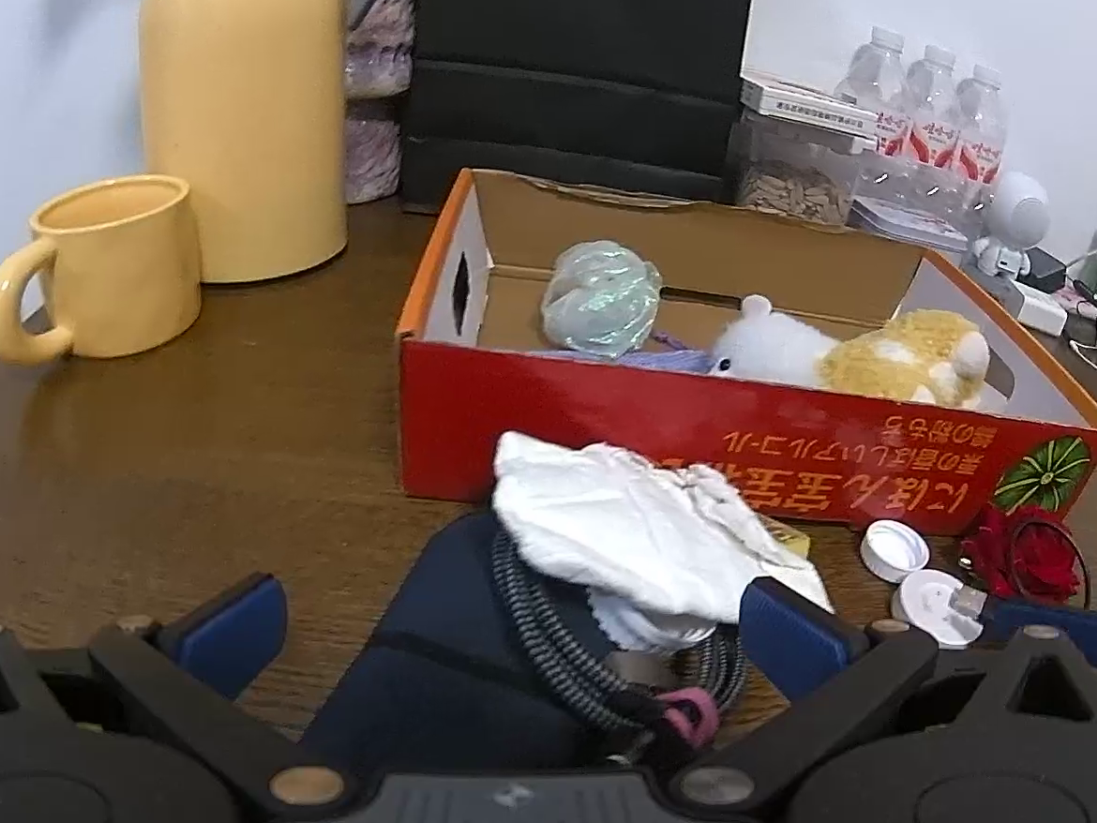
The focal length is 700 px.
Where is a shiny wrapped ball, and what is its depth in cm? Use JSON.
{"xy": [596, 300], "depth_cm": 35.5}
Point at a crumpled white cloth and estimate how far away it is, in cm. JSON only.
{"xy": [626, 526], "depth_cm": 19.5}
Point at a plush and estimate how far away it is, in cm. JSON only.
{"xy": [844, 351], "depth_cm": 27.1}
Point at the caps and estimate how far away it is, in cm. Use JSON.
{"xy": [894, 547], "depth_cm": 25.8}
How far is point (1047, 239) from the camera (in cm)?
62.8
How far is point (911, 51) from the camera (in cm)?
53.7
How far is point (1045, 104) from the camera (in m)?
0.540
